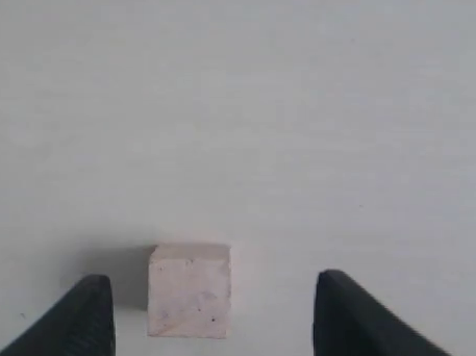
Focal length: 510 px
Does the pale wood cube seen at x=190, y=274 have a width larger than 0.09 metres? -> No.
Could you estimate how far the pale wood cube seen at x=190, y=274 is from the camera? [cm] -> 24.5
